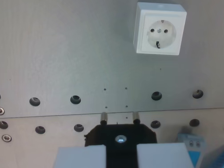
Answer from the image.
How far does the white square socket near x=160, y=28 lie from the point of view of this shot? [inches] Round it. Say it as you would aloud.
fourteen inches

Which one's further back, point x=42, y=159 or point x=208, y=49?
point x=42, y=159

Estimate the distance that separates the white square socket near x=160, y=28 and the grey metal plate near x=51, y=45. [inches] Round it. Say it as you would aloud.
seven inches

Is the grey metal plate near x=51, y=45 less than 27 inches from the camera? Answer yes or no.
yes

